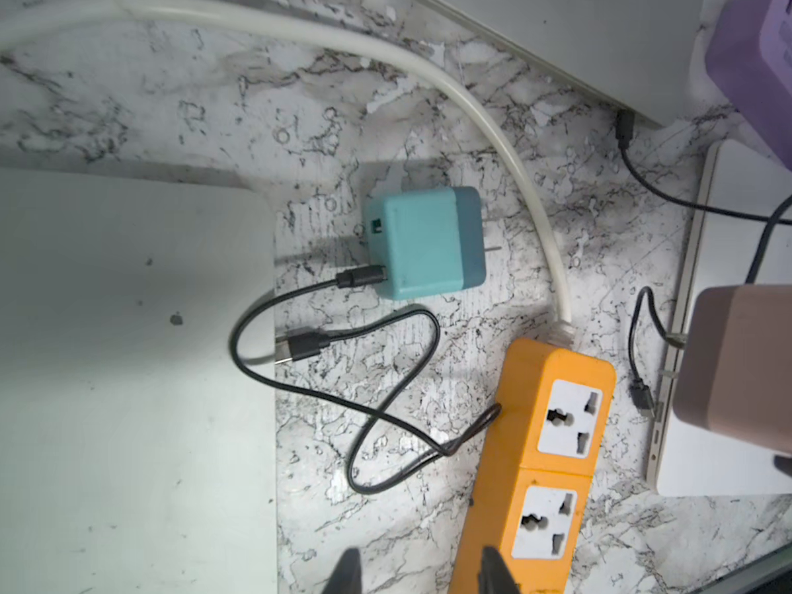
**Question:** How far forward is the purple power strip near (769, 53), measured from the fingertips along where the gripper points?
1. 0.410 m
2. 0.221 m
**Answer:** 2

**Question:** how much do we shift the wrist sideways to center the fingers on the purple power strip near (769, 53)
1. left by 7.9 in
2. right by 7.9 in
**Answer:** 2

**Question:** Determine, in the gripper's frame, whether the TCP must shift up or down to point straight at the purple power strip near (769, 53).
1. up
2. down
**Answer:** 1

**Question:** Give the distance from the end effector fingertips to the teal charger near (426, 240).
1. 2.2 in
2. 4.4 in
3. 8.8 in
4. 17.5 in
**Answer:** 2

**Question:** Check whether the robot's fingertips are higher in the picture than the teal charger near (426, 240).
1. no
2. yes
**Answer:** 1

